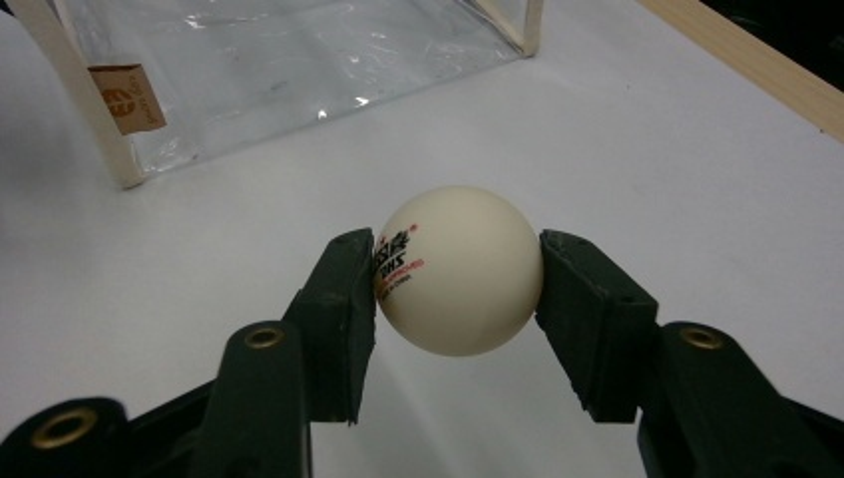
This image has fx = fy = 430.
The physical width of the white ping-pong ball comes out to 3 centimetres.
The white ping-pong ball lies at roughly 7 centimetres from the camera.
